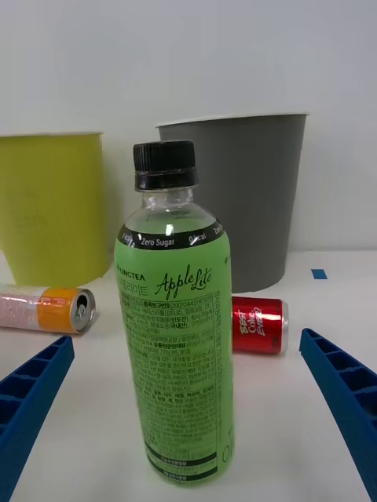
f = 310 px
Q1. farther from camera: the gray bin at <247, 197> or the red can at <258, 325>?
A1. It's the gray bin.

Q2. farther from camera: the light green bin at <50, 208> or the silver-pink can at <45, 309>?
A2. It's the light green bin.

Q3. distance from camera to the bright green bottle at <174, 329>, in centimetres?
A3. About 14.9 centimetres from the camera.

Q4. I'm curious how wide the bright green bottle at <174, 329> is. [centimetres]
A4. About 5.8 centimetres, judging by the image.

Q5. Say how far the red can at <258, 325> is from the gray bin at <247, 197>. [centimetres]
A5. Best guess: 16.4 centimetres.

